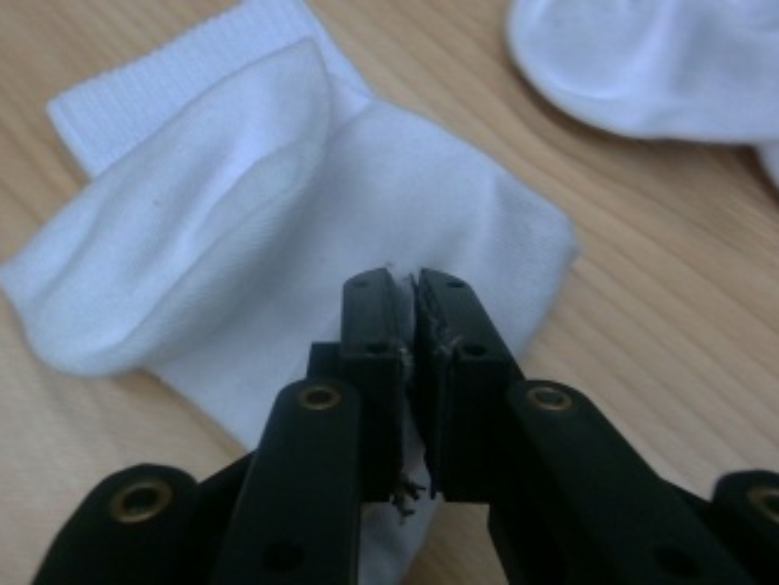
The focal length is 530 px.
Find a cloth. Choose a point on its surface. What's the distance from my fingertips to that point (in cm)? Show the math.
Where the fingertips would meet: at (391, 323), depth ≈ 11.2 cm
Cloth: at (276, 186), depth ≈ 10.1 cm
Ahead = object depth − fingertip depth = 10.1 − 11.2 = -1.1 cm
Right of the fingertips ≈ -2.3 cm
Down from the fingertips ≈ -2.7 cm
Total distance = √(ahead² + right² + down²) = √((-1.1)² + (-2.3)² + (-2.7)²) = 3.7 cm
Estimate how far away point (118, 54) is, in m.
0.141
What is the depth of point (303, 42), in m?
0.120
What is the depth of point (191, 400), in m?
0.094
